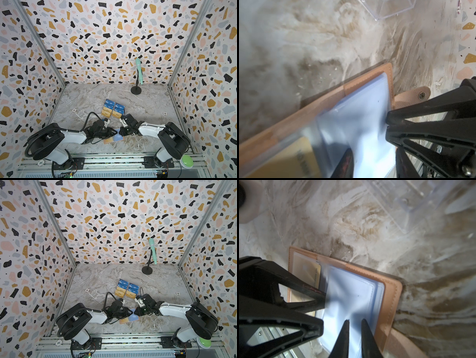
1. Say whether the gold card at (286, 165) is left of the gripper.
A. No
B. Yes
B
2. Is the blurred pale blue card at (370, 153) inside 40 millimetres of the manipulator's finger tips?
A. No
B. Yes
B
